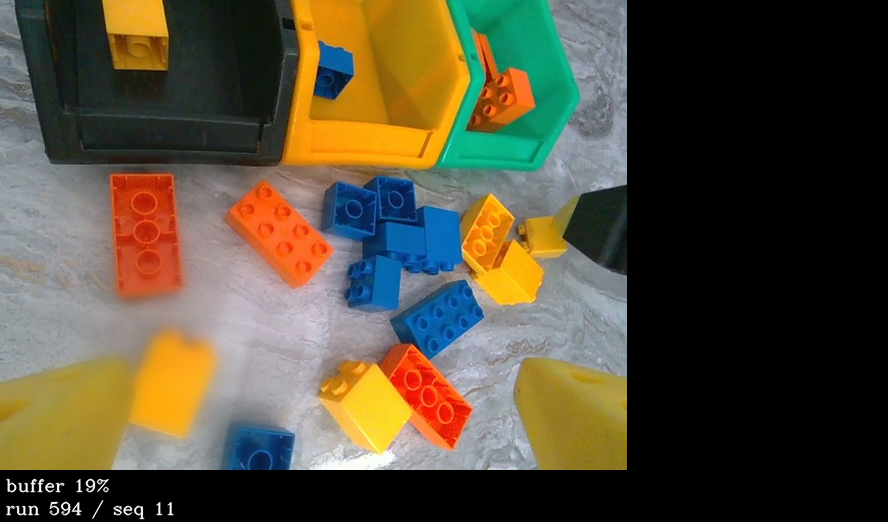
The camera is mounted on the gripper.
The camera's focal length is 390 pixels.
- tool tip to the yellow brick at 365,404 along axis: 0.084 m
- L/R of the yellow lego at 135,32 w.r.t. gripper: left
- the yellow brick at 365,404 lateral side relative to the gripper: right
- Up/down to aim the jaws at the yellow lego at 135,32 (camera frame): up
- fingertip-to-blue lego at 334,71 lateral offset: right by 0.008 m
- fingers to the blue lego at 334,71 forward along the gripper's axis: 0.224 m
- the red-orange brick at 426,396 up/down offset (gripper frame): down by 0.131 m
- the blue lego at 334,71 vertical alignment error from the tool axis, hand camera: up by 0.060 m
